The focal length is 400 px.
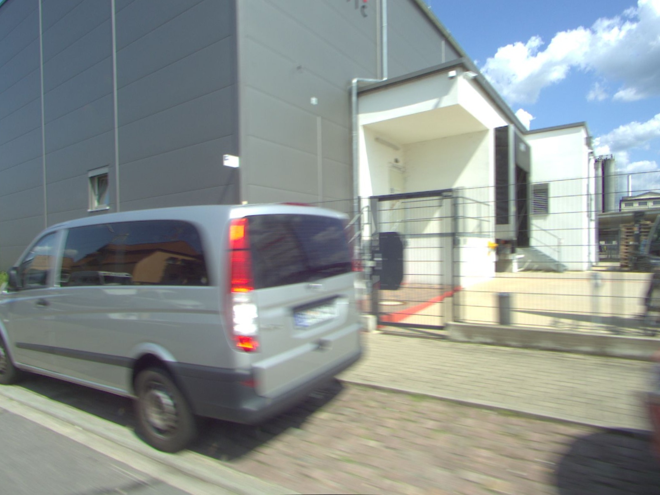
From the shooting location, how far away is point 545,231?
16232mm

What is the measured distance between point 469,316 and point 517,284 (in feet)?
14.4

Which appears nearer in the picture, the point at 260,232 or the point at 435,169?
the point at 260,232

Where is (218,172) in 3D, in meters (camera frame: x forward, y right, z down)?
(8.83, -2.42, -1.57)

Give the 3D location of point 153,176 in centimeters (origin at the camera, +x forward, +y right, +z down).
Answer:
(1034, -450, -174)

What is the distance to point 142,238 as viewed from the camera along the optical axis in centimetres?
475

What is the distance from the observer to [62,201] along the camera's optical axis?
13515 millimetres

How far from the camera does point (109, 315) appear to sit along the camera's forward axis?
345 centimetres

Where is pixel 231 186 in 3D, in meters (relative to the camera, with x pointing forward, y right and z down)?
(8.64, -2.09, -1.25)

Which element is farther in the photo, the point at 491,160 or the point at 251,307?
the point at 491,160

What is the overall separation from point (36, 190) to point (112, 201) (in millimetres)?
5802

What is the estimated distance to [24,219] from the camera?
15.6 metres

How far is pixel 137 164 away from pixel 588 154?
1605cm

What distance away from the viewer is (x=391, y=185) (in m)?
13.7

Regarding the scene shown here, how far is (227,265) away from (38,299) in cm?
269

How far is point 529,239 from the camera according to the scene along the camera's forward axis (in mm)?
15247

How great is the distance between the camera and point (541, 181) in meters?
16.4

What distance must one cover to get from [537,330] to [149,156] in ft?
31.3

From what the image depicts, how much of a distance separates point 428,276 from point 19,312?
888 centimetres

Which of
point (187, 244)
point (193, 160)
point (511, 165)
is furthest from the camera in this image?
point (511, 165)

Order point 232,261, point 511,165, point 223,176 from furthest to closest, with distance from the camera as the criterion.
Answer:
point 511,165 > point 223,176 > point 232,261

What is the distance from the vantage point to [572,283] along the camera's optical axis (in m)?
10.9

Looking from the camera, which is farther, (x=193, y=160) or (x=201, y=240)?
(x=193, y=160)
